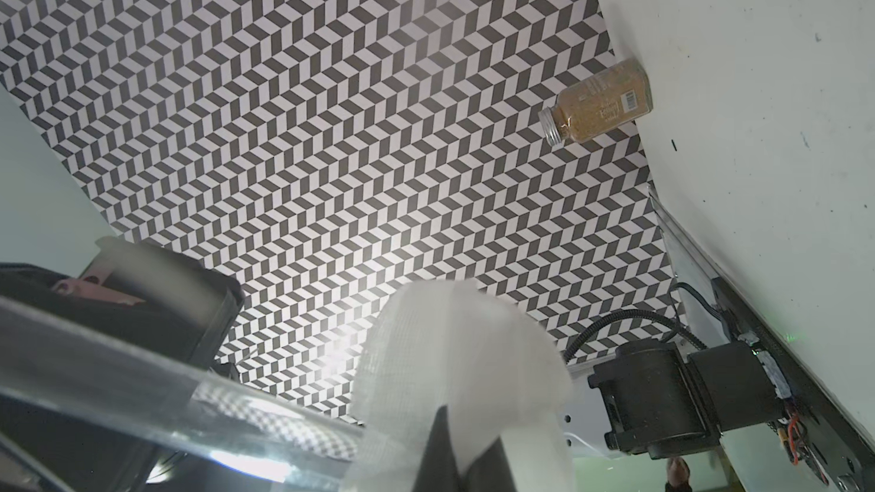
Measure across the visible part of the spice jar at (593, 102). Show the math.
Physical span ≈ 5.9 cm
Opposite edges: (583, 80), (608, 132)
Span in the image = √((608 - 583)² + (132 - 80)²) = 58 px
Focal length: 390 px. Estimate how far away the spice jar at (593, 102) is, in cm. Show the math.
Distance = focal length · physical span / span in the image = 390 · 5.9 / 58 = 39.7 cm
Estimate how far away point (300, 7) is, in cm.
57.7
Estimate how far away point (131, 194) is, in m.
0.735
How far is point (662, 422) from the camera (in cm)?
32.7
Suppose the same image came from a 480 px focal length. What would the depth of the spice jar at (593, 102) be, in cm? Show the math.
Distance = focal length · physical span / span in the image = 480 · 5.9 / 58 = 48.8 cm
